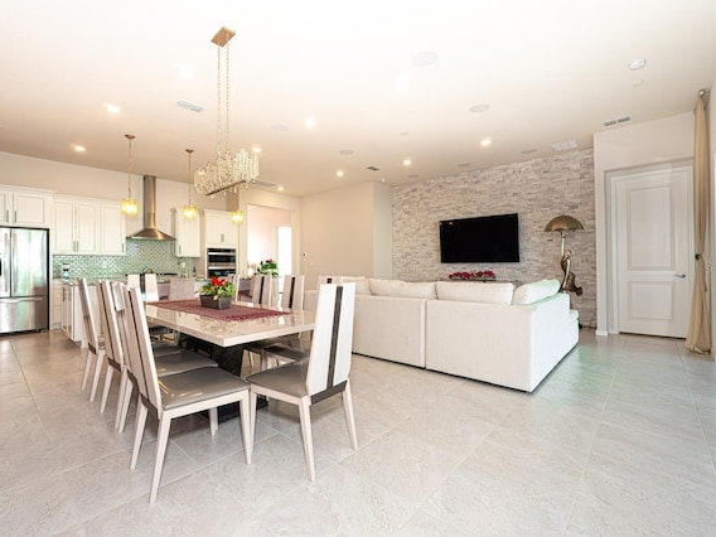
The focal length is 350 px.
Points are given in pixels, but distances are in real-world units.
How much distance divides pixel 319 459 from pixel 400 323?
1.95 metres

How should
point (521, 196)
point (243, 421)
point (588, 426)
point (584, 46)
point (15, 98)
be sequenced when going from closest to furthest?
point (243, 421), point (588, 426), point (584, 46), point (15, 98), point (521, 196)

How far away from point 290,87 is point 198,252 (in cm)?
496

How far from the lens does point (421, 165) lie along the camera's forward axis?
262 inches

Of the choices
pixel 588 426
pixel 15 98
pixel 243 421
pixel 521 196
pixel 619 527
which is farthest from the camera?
pixel 521 196

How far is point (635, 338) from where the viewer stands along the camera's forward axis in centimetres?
500

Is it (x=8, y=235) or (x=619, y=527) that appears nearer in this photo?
(x=619, y=527)

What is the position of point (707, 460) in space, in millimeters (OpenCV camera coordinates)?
(1914, 1054, 1976)

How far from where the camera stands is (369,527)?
146 centimetres

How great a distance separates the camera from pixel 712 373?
3.45 m

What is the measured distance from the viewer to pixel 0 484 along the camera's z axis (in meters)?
1.71

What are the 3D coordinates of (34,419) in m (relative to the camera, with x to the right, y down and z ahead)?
(-2.31, 1.07, 2.44)

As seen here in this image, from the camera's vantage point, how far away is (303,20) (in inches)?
104

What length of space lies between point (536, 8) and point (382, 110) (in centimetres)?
191

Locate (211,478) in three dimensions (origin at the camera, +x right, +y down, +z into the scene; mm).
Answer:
(-758, 1078, 1784)

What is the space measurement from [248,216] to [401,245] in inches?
154

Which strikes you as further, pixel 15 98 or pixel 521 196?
pixel 521 196

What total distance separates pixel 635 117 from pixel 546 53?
8.01 ft

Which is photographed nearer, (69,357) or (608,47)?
(608,47)

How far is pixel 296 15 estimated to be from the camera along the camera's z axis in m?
2.59

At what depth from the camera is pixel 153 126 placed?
14.7 feet

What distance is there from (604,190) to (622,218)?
1.76 feet

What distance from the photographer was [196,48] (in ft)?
9.58
